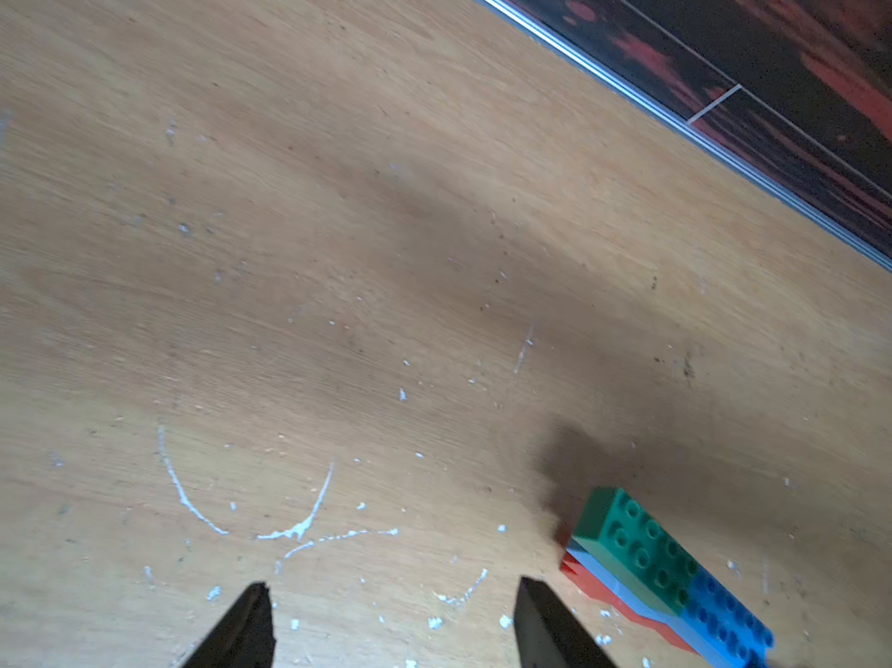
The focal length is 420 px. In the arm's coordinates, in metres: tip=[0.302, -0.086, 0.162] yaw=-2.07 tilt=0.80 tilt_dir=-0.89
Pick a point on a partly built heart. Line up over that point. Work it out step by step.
Partly built heart: at (641, 560)
Where the gripper would land: (284, 529)
Error right in the image: about 0.174 m
Error up in the image: about -0.014 m
Image right, in the arm's axes = (cos(yaw), sin(yaw)) = (cos(-2.07), sin(-2.07)) = (-0.479, -0.878)
Image up, in the arm's axes = (-sin(yaw), cos(yaw)) = (0.878, -0.479)
Move = error right * image right + error up * image up = 0.174 * (-0.479, -0.878) + (-0.014) * (0.878, -0.479) = (-0.096, -0.146) m
Goal = tip + move = (0.302, -0.086) + (-0.096, -0.146) = (0.206, -0.232) m
Length of the move = sqrt((-0.096)^2 + (-0.146)^2) = 0.175 m
Lined up before the move (within 0.02 m)? 0.175 >= 0.02, so no
